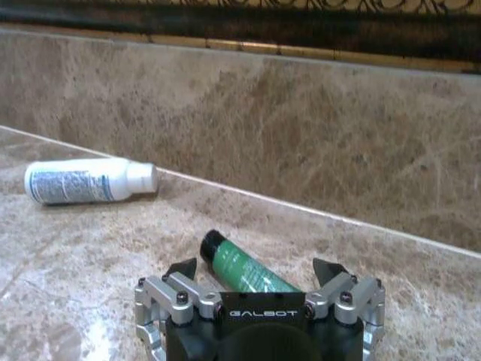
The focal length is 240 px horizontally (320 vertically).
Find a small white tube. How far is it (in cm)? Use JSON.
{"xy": [101, 180], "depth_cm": 27.1}
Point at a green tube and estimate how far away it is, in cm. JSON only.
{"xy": [243, 274], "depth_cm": 19.9}
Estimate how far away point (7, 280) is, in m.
0.221
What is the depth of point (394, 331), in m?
0.188
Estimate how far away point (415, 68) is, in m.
0.197
